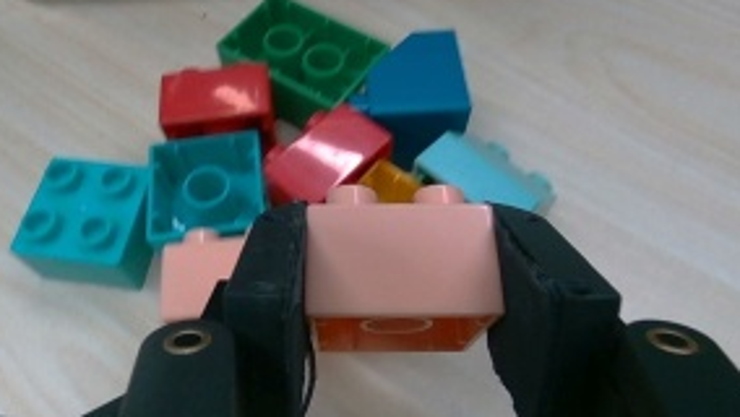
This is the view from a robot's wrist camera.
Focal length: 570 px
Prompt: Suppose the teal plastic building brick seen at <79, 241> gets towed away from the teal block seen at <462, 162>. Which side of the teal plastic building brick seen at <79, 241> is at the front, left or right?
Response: left

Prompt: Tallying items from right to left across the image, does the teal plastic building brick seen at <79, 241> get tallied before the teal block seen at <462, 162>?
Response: no

